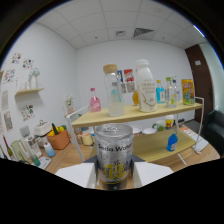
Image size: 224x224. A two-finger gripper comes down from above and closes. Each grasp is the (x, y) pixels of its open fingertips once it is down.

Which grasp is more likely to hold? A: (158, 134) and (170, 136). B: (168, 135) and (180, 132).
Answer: B

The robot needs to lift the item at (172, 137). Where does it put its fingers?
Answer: [[168, 133], [179, 134]]

